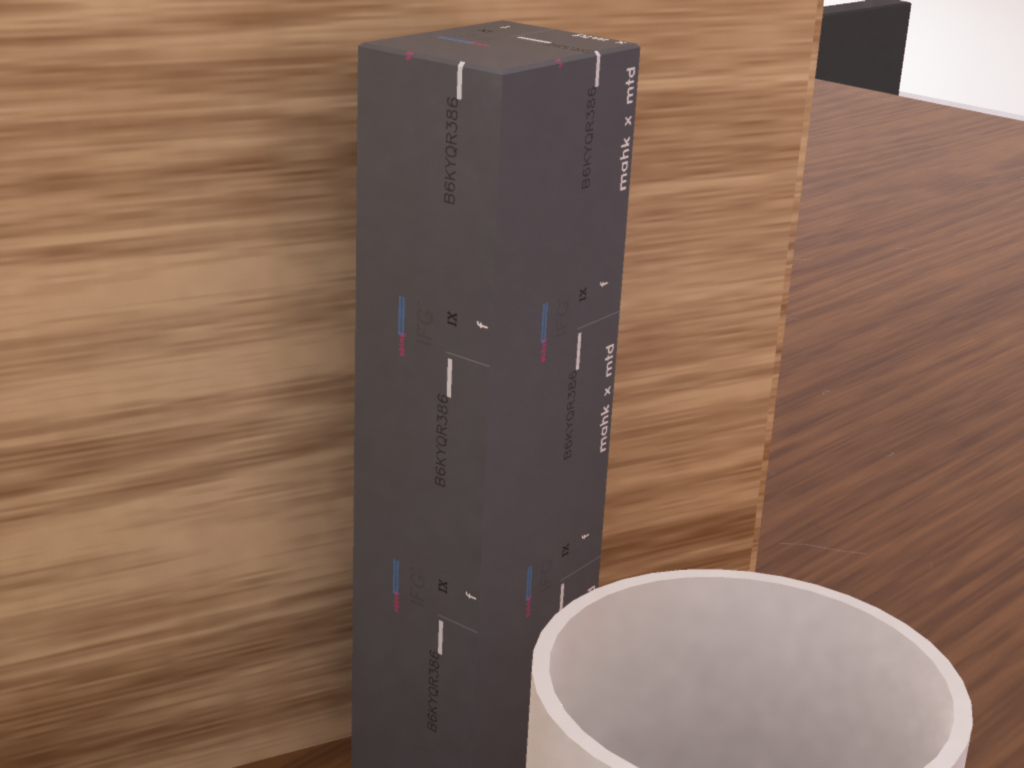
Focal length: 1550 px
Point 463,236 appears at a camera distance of 0.310 m.
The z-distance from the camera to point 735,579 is 0.302 m.
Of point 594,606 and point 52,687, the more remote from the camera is point 52,687.
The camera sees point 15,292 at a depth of 0.327 m.
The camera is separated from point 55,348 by 0.336 m.
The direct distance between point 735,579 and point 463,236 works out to 0.087 m.
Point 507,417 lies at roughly 0.326 m from the camera.
